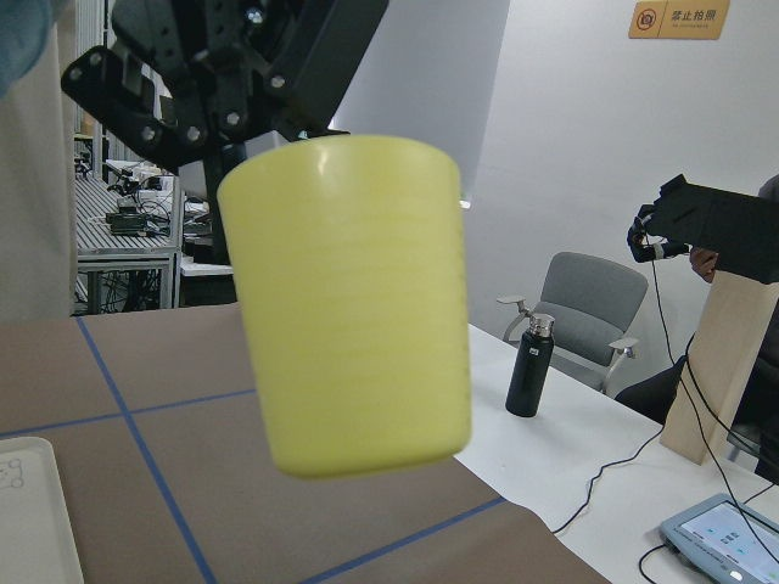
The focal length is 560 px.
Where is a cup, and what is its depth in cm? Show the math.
Location: (345, 224)
Edges: (330, 136), (385, 468)
Size in the image = √((385 − 330)² + (468 − 136)²) = 337 px
Actual size ≈ 8.9 cm
Depth = focal length × actual size ÷ size in the image = 560 × 8.9 ÷ 337 = 14.8 cm
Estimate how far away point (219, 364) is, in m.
1.035
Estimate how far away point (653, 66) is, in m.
2.507
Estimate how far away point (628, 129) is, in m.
2.619
